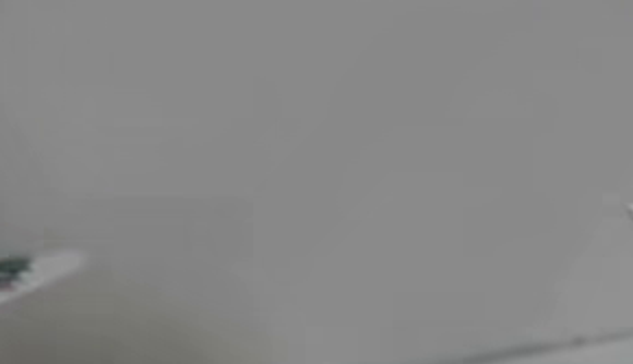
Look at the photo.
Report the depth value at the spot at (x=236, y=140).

I'd say 29.1 in.

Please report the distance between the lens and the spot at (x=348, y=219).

Somewhere near 28.5 in.

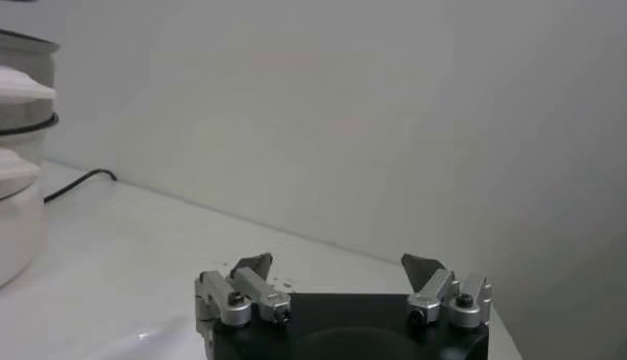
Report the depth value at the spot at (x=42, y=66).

I'd say 11.7 in.

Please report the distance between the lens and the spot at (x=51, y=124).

Somewhere near 12.9 in.

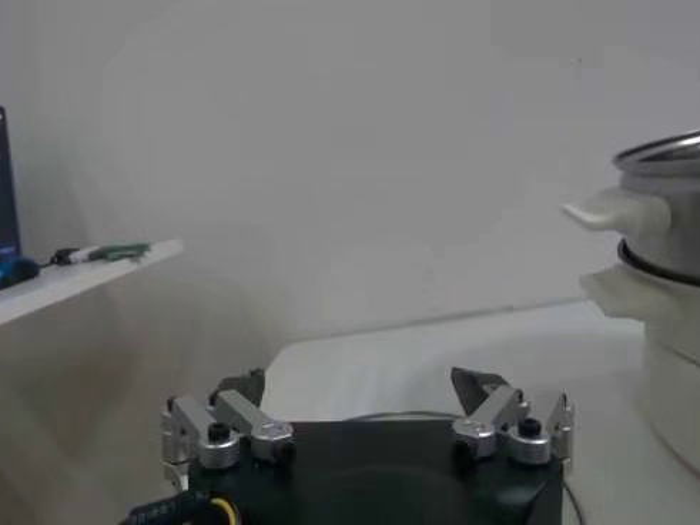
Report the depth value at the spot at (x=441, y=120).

I'd say 25.8 in.

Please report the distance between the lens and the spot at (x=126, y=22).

Somewhere near 27.1 in.

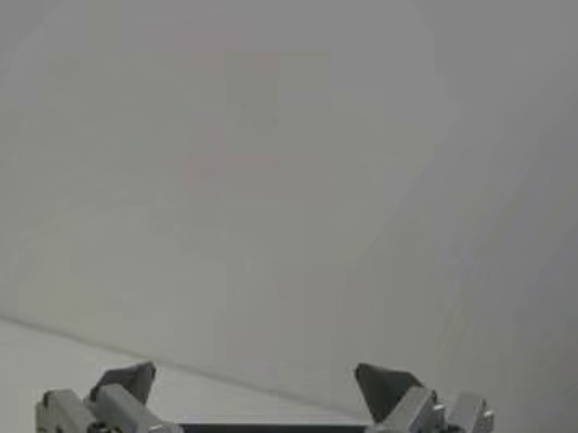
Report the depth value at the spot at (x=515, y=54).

I'd say 19.3 in.

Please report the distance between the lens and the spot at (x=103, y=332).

Somewhere near 22.3 in.

